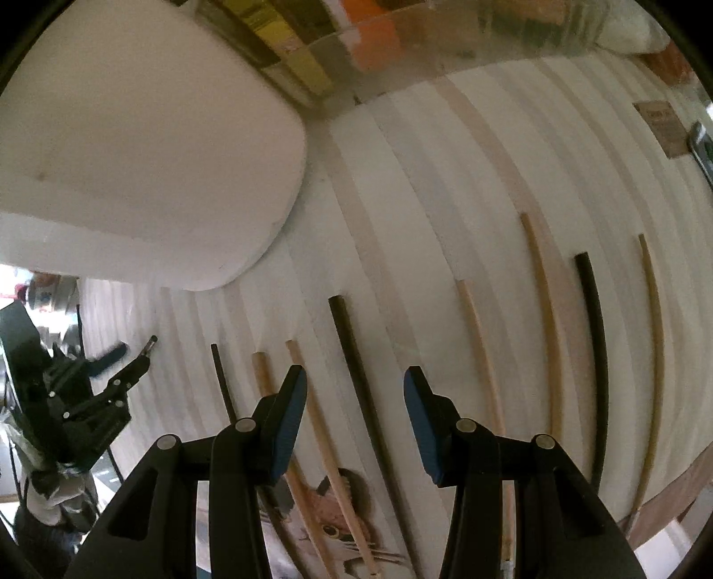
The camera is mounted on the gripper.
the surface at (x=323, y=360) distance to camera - 5 in
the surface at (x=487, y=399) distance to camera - 4 in
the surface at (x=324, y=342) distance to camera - 5 in
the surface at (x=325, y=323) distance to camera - 5 in
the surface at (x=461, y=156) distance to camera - 5 in
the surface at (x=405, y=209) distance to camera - 5 in
